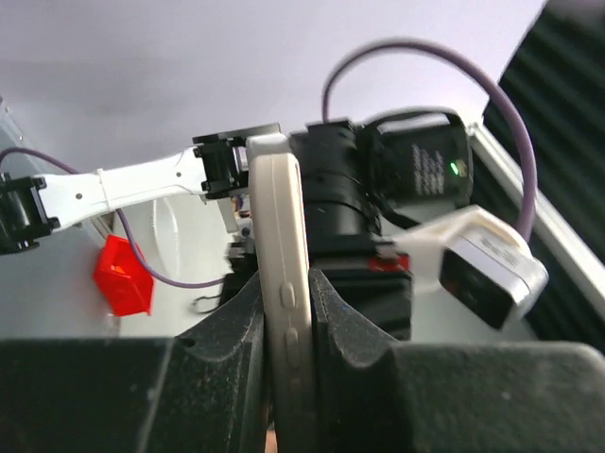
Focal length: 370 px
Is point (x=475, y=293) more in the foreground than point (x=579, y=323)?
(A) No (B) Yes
B

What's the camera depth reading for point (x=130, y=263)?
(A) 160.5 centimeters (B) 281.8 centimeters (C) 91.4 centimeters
C

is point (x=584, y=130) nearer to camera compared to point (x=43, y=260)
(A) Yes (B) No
B

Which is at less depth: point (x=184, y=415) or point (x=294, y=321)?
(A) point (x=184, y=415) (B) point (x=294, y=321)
A

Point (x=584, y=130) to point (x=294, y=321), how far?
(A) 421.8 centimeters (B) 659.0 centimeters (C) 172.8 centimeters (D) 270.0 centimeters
D

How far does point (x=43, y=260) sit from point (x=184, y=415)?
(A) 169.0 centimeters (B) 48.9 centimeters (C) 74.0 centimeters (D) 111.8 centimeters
C

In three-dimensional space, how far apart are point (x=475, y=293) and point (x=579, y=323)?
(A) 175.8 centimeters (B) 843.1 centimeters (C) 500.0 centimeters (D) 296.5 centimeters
D

